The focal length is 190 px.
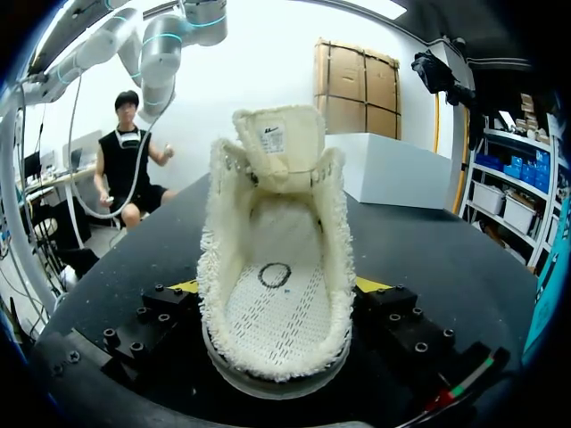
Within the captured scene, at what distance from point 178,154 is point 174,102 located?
484 millimetres

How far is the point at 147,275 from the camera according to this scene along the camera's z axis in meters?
0.13

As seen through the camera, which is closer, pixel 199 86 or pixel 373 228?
pixel 373 228

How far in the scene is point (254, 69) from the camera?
47.91 inches

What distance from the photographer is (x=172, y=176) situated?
1473 mm

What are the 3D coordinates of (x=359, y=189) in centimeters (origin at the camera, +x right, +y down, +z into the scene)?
(14.9, -4.6, 36.4)

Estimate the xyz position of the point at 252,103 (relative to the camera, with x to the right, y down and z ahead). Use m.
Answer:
(-0.264, -0.866, 1.328)

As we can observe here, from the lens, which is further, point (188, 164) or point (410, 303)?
point (188, 164)

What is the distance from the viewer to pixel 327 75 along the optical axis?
1173 mm

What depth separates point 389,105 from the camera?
4.157ft

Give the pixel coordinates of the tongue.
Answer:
[278, 144]

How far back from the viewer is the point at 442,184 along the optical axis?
35.2cm

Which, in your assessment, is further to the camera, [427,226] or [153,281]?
[427,226]

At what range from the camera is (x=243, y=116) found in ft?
0.49

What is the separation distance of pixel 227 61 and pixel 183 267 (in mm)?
1704

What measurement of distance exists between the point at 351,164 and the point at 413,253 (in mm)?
278

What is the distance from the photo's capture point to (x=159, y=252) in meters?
0.16

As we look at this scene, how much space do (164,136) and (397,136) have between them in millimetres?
2061
